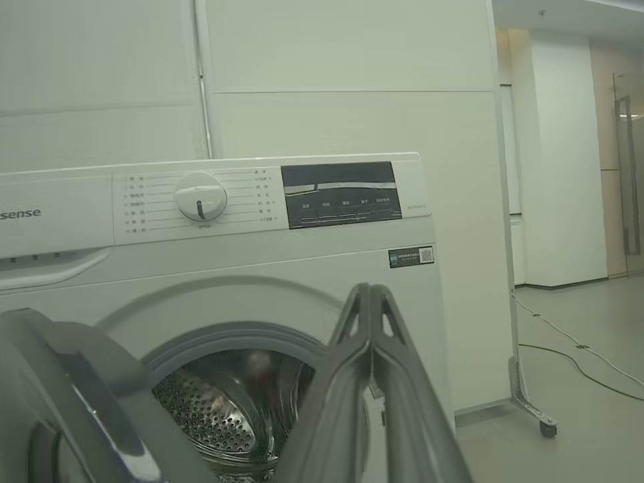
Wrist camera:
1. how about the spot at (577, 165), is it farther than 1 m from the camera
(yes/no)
yes
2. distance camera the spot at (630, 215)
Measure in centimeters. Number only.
255.0
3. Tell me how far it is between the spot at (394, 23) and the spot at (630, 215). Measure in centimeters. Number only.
299.3
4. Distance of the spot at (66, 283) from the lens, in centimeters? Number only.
34.5
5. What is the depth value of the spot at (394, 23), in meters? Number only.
0.960
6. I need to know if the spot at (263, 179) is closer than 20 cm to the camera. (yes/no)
no
